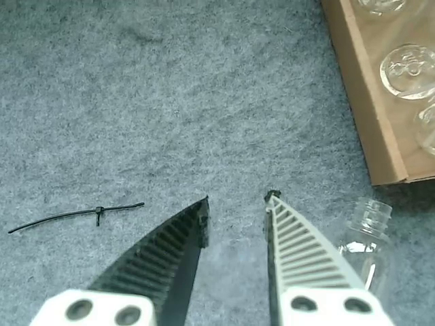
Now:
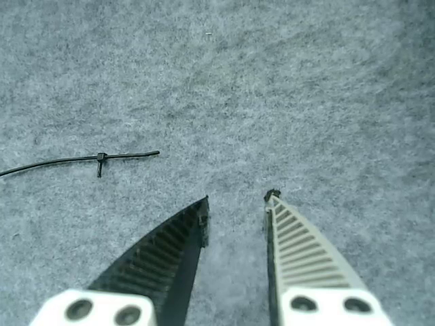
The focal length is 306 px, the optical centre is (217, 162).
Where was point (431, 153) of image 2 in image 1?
[341, 192]
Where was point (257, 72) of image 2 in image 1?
[214, 139]
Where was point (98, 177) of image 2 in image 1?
[97, 226]
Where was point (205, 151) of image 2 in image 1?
[179, 200]
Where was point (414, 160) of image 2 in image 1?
[330, 198]
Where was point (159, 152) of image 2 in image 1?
[144, 203]
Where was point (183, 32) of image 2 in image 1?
[157, 111]
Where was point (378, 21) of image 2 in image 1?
[297, 99]
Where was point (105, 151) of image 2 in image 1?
[102, 204]
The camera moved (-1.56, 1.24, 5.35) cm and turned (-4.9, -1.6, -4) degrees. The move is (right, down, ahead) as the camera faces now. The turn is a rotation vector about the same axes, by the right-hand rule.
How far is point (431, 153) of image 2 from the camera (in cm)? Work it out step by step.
Match in image 1: (341, 192)
Lens distortion: small
Without the rotation = (341, 192) rotated by (4.9, 1.6, 4) degrees = (349, 175)
Shift in x = 349 − 431 = -82 px
Pixels from centre = 349 − 217 = 132 px
Depth = (focal length × move right − pixels from centre × move ahead) ÷ shift = (306 × (-1.56) − 132 × 5.35) ÷ (-82) = (-477.36 − 706.2) ÷ (-82) = -1183.56 ÷ (-82) = 14.4 cm
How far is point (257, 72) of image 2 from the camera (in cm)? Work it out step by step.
Match in image 1: (214, 139)
Lens distortion: small
Without the rotation = (214, 139) rotated by (4.9, 1.6, 4) degrees = (225, 113)
Shift in y = 113 − 72 = 41 px
Pixels from centre = 113 − 162 = -49 px
Depth = (focal length × move down − pixels from centre × move ahead) ÷ shift = (306 × 1.24 − (-49) × 5.35) ÷ 41 = (379.44 − (-262.15)) ÷ 41 = 641.59 ÷ 41 = 15.6 cm
